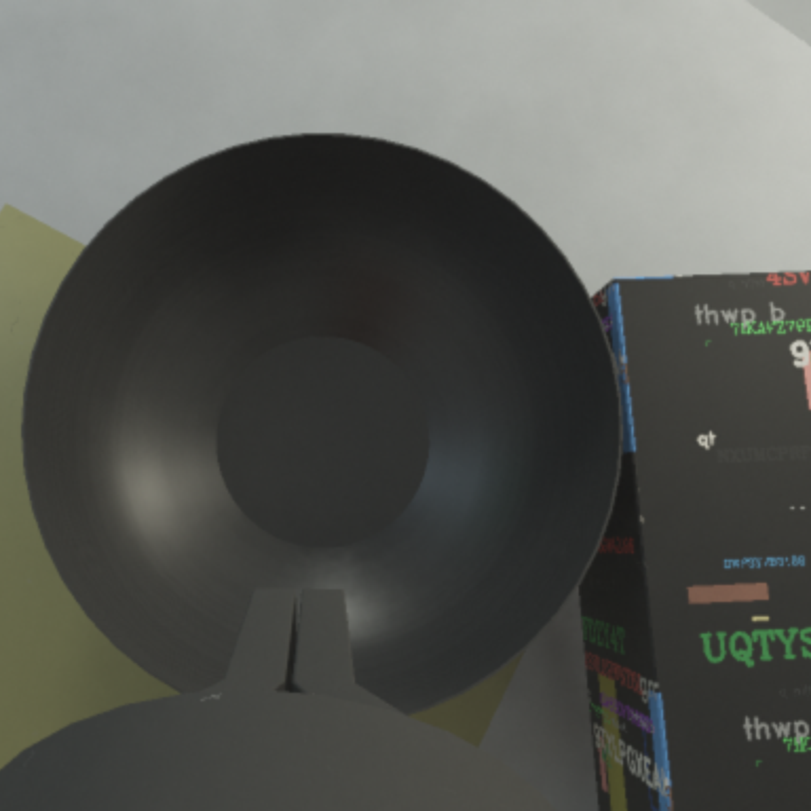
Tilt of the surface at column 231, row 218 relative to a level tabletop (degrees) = 61
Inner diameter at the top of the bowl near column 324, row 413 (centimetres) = 21.3
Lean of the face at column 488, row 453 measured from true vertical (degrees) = 53
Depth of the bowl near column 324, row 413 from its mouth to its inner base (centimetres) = 8.2
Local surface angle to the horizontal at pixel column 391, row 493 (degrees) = 0
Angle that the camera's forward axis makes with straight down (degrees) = 11
